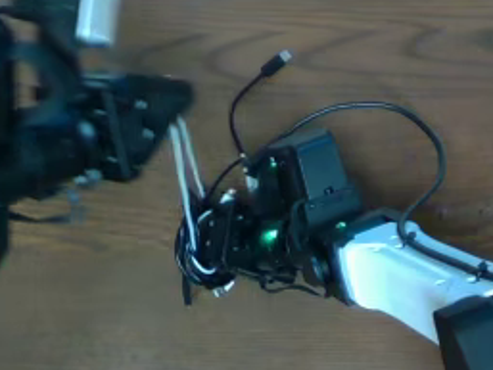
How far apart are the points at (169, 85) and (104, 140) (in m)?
0.080
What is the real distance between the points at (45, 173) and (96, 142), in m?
0.042
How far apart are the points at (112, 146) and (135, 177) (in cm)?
2.5
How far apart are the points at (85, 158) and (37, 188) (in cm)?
3.8
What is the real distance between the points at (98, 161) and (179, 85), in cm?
9.2
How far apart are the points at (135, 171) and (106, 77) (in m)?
0.064
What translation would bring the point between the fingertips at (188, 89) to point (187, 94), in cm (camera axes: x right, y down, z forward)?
-0.2, 0.6, -0.7
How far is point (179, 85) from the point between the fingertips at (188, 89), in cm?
1.7
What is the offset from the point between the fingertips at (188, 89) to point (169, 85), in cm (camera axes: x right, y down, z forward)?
-1.5, 0.3, -2.2
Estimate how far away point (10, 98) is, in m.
0.511
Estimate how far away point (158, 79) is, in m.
0.614
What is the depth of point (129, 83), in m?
0.562
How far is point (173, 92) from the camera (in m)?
0.641
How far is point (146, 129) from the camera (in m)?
0.627
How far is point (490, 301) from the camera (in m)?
0.530
